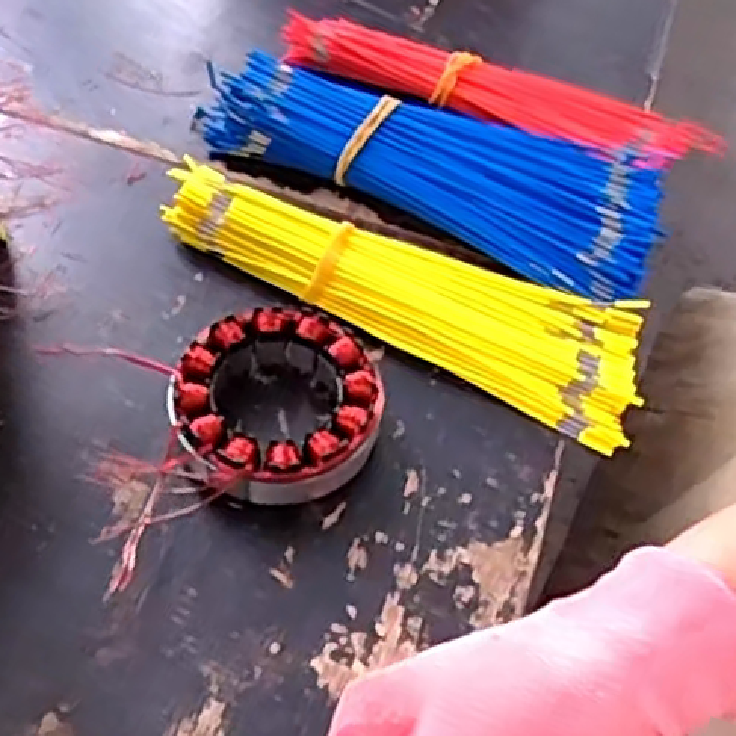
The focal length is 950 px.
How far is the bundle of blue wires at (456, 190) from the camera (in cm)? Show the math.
Endpoints: (194, 113), (656, 241)
Physical size ≈ 25.7 cm
Apparent size = √((656 − 194)² + (241 − 113)²) = 479 px
Depth = focal length × physical size ÷ apparent size = 950 × 25.7 ÷ 479 = 51.0 cm
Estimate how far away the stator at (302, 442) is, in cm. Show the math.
Endpoints: (165, 403), (385, 403)
Physical size ≈ 9.5 cm
Apparent size = 385 − 165 = 220 px
Depth = focal length × physical size ÷ apparent size = 950 × 9.5 ÷ 220 = 41.0 cm
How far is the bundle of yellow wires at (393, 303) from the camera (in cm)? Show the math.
Endpoints: (159, 217), (636, 370)
Physical size ≈ 24.3 cm
Apparent size = √((636 − 159)² + (370 − 217)²) = 501 px
Depth = focal length × physical size ÷ apparent size = 950 × 24.3 ÷ 501 = 46.1 cm
